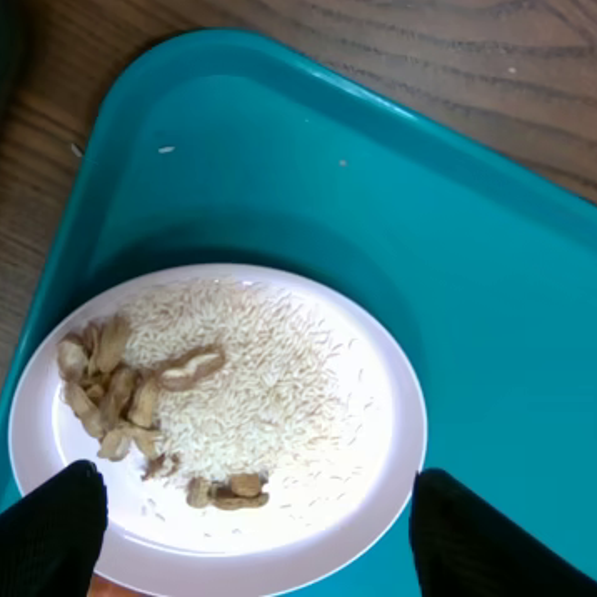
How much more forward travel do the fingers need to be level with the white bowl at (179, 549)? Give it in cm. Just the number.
12.6
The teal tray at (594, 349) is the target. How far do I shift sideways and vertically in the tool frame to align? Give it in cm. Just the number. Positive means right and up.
16.0, -6.2
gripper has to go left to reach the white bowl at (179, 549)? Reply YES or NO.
YES.
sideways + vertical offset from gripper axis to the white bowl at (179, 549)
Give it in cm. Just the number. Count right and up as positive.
-4.2, -17.1
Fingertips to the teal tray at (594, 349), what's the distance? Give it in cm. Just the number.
22.7
